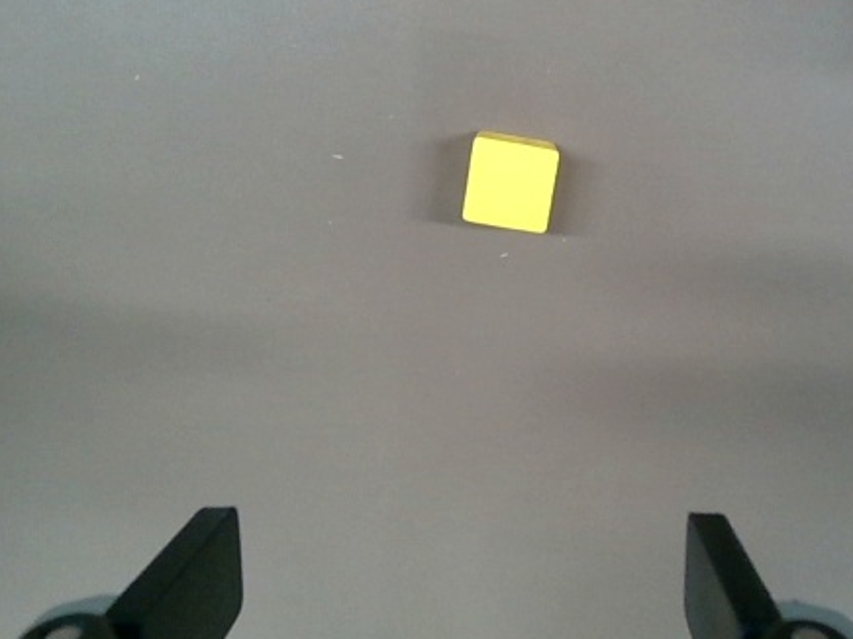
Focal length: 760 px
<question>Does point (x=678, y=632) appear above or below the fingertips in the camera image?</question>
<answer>Below</answer>
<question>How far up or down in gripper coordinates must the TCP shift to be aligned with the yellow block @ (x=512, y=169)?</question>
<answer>77 millimetres up</answer>
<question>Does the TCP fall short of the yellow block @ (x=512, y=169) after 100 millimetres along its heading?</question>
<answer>Yes</answer>
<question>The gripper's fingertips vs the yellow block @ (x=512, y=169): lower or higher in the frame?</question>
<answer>Lower</answer>
